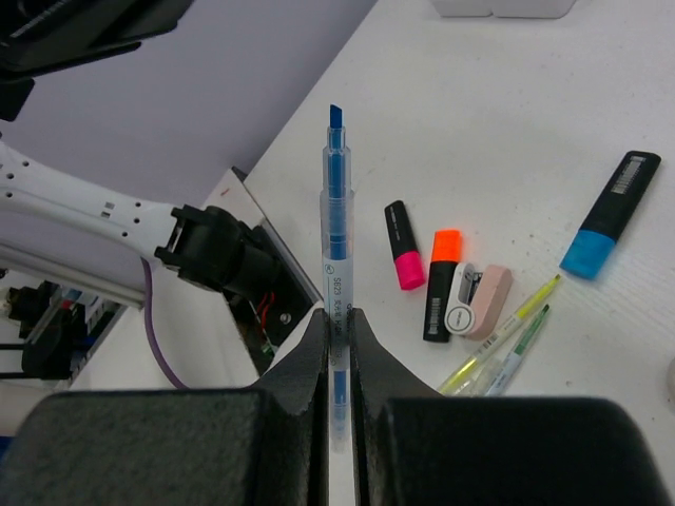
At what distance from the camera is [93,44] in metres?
0.111

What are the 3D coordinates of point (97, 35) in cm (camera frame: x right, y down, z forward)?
(-6.6, -5.9, 10.8)

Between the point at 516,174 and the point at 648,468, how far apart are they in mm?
389

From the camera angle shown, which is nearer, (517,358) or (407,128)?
(517,358)

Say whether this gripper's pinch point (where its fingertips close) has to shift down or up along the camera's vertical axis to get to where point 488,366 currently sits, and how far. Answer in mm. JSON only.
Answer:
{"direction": "down", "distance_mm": 67}

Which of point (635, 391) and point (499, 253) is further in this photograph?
point (499, 253)

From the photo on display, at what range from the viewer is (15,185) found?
1.274 feet

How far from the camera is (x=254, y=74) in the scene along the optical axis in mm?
683

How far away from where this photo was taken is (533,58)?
1.379 ft

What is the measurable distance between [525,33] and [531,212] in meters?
0.220

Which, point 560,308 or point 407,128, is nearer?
point 560,308

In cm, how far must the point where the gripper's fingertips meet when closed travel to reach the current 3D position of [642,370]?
23.4

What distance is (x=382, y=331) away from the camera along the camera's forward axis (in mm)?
412

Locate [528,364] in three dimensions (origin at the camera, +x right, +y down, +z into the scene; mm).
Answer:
(139, 80, 314)

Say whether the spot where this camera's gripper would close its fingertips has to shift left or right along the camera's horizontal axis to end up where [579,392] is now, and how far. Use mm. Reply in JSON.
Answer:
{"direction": "right", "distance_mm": 164}

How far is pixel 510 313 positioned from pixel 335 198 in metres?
0.263

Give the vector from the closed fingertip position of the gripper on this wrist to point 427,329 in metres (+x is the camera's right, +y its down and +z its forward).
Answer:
(0.074, 0.044, 0.218)

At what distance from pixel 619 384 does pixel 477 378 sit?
0.320 feet

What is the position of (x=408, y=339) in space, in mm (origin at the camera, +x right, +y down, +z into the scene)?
(59, 75, 389)

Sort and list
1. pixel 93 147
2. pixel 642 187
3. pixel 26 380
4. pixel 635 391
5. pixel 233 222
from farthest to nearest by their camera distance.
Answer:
1. pixel 26 380
2. pixel 93 147
3. pixel 233 222
4. pixel 642 187
5. pixel 635 391

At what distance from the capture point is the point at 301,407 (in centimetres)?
6.6

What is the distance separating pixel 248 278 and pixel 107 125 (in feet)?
1.167

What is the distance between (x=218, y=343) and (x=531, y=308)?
422 millimetres

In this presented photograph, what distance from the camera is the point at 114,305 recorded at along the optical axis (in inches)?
40.49

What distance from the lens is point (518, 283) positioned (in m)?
0.343

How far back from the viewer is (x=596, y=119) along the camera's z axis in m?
0.352

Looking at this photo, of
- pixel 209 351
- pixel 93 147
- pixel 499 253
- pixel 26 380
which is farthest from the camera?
pixel 26 380
